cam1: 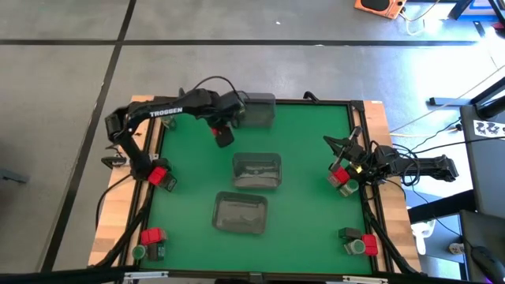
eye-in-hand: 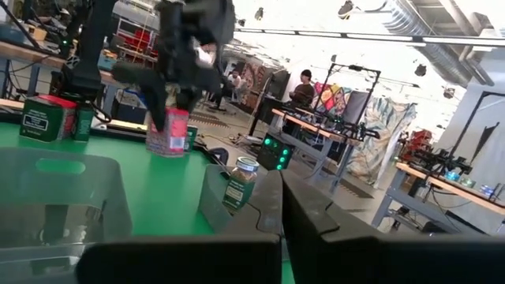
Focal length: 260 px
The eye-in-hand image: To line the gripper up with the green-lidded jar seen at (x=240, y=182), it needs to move 3 centimeters to the left.
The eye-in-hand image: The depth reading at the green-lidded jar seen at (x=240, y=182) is 50 centimeters.
